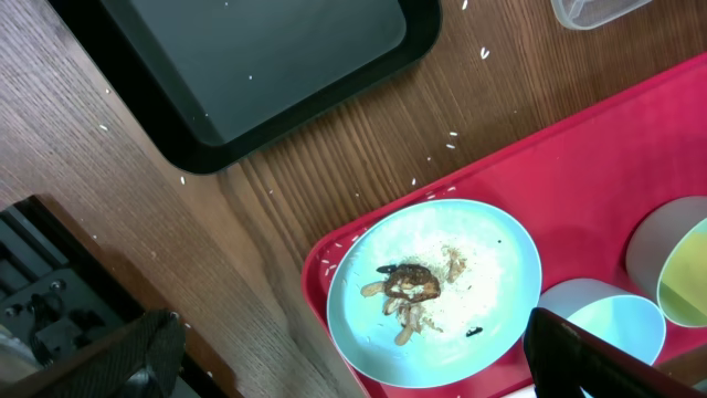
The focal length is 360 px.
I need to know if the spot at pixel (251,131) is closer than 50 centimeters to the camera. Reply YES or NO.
YES
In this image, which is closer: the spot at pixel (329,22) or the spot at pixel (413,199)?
the spot at pixel (329,22)
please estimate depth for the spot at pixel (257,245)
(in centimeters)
~28.7 centimeters
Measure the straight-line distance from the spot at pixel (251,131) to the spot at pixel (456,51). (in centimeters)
~15.8 centimeters
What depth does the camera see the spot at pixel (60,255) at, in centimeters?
~25.2 centimeters
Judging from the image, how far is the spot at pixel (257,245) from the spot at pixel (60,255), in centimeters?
~13.7 centimeters
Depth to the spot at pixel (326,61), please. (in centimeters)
~24.7 centimeters
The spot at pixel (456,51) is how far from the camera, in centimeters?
~25.7 centimeters
